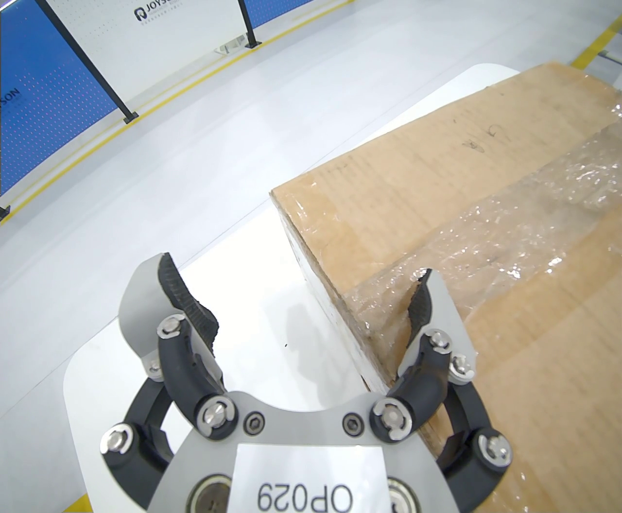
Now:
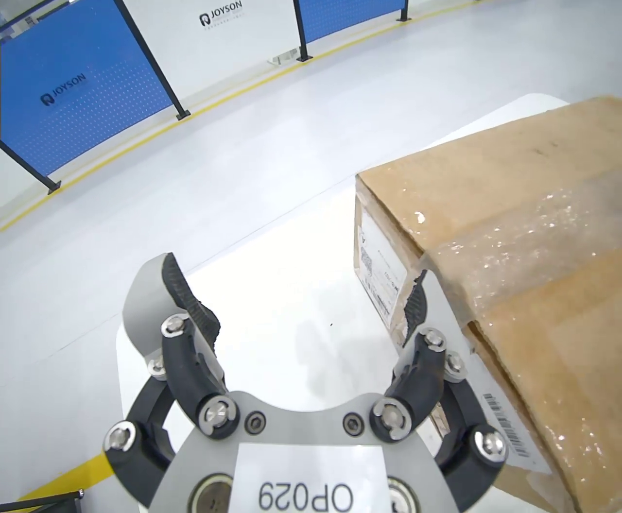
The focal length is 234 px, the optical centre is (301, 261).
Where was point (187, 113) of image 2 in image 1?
[135, 115]
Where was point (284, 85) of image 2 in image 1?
[235, 75]
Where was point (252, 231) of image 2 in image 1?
[219, 235]
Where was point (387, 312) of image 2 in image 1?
[338, 328]
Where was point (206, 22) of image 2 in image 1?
[142, 17]
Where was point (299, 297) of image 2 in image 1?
[250, 318]
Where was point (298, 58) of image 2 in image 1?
[246, 45]
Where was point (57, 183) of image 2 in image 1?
[6, 209]
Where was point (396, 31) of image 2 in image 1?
[345, 8]
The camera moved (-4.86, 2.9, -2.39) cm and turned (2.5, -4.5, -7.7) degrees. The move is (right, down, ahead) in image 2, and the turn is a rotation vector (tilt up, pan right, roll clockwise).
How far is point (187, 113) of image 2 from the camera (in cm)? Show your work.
In image 1: (135, 115)
Lens distortion: too large to triangulate
Depth by eye ≈ 224.6 cm
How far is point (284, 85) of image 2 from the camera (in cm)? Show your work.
In image 1: (235, 75)
Lens distortion: too large to triangulate
Depth by eye ≈ 214.8 cm
